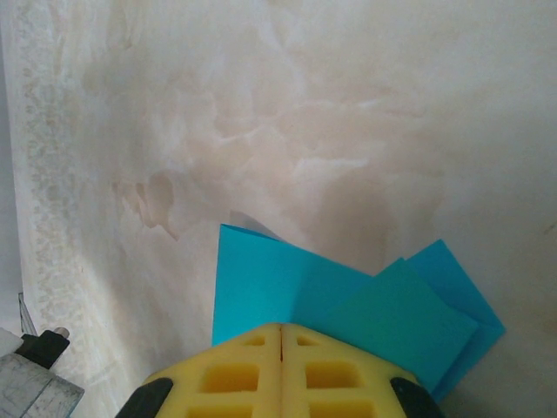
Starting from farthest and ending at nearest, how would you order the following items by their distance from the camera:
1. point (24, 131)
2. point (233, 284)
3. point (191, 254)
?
point (24, 131)
point (191, 254)
point (233, 284)

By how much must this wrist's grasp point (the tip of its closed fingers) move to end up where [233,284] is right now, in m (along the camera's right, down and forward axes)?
(-0.015, -0.013, 0.013)

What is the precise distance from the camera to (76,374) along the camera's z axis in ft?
1.06

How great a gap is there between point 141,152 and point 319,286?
118 millimetres

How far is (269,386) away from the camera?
0.06 metres

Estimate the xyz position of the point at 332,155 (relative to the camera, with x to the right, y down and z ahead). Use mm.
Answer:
(13, -14, 81)

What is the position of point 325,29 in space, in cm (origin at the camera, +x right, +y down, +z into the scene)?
(1.1, -4.3, 7.9)

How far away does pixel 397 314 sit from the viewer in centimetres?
6.9

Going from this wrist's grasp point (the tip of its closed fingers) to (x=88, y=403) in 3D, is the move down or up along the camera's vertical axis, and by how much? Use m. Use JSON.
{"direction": "down", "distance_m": 0.132}

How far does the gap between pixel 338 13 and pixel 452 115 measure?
0.117 feet

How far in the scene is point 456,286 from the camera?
6.2 centimetres

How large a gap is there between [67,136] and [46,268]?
202 mm

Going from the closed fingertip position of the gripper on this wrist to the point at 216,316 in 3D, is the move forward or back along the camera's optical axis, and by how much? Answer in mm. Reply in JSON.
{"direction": "forward", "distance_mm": 23}

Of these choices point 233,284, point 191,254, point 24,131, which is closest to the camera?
point 233,284

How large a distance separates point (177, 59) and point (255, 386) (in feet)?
0.38

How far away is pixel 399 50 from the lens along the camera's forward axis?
6.7cm

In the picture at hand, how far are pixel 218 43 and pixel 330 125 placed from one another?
0.05 m

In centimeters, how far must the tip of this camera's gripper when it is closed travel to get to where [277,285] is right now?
1.6

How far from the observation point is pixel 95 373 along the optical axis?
26.9 cm

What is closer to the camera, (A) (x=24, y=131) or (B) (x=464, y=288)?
(B) (x=464, y=288)

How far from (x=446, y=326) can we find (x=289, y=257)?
0.134ft

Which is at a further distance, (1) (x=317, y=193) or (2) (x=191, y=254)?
(2) (x=191, y=254)

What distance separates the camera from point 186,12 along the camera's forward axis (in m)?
0.12

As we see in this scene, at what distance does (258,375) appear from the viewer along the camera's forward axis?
0.220 feet

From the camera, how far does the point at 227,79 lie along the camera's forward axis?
4.24 inches

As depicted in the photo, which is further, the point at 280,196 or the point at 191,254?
the point at 191,254

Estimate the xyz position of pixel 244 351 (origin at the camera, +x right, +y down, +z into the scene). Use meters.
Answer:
(-0.007, 0.030, 0.074)
